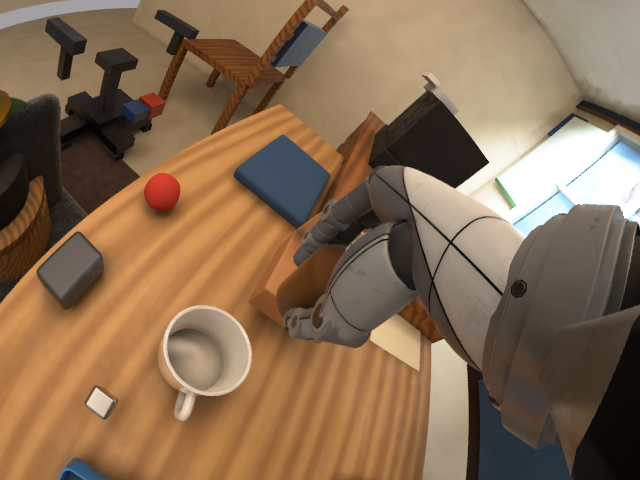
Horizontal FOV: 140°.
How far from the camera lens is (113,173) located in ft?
3.503

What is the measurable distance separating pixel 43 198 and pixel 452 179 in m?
1.475

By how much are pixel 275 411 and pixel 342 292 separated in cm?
35.4

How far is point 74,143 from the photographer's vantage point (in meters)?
0.942

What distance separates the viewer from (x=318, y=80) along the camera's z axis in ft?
6.665

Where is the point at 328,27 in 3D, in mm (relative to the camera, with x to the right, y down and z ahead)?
(66, -1645, 1563)

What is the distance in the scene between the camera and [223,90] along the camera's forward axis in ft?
7.216

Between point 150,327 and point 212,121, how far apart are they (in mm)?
1988

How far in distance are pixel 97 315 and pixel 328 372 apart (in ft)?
1.292

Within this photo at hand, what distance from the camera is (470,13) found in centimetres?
130.1

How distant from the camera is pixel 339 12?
57.69 inches

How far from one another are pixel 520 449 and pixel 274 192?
638 millimetres

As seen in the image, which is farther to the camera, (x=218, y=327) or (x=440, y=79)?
(x=440, y=79)

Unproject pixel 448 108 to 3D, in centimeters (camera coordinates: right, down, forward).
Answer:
(44.3, -45.3, 75.0)

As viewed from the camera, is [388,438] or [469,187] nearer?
[388,438]

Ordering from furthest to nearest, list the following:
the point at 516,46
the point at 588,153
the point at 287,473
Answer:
the point at 516,46 > the point at 588,153 > the point at 287,473

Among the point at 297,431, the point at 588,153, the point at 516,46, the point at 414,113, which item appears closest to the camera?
the point at 297,431

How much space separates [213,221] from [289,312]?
13.94 inches

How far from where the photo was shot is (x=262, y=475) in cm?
26.3

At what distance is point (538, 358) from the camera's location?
32 mm

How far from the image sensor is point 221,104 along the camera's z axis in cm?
204.8

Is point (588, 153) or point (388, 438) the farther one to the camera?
point (588, 153)

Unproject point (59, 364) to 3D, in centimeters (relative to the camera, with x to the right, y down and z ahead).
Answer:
(-31.9, 15.2, 17.9)
